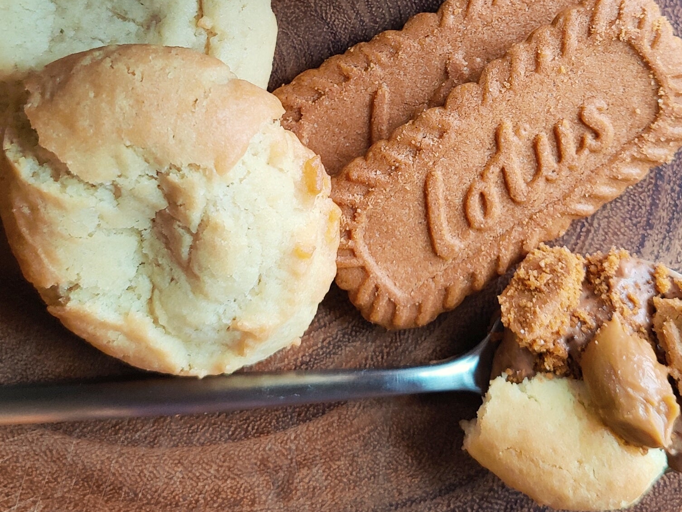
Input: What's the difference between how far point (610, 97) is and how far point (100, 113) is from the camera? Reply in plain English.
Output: Something like 3.0 cm.
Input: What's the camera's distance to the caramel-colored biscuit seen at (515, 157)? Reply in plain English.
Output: It's roughly 22.3 cm from the lens.
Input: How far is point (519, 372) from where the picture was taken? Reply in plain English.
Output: Estimated at 22.1 cm.
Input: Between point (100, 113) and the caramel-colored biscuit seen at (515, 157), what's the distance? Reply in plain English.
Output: 6.5 cm
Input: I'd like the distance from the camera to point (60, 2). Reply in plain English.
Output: Its depth is about 21.2 cm.
